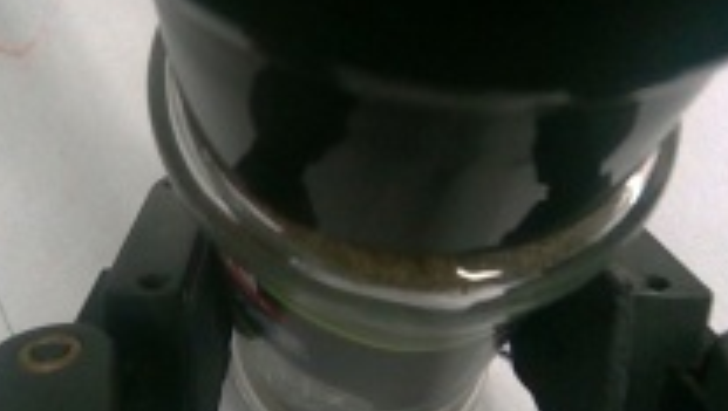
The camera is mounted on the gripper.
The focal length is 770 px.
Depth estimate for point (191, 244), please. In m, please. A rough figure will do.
Roughly 0.08 metres.
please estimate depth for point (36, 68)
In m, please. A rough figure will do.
Roughly 0.15 metres.
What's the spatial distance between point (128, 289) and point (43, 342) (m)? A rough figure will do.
Roughly 0.01 metres.
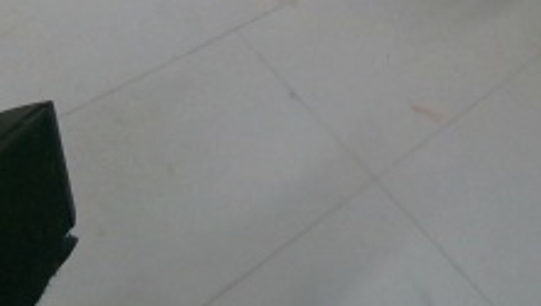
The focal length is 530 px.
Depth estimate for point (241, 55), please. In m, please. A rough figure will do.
Roughly 0.23 metres.
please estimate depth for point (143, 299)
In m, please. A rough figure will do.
Roughly 0.18 metres.
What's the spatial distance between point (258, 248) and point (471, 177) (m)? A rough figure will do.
Roughly 0.09 metres.
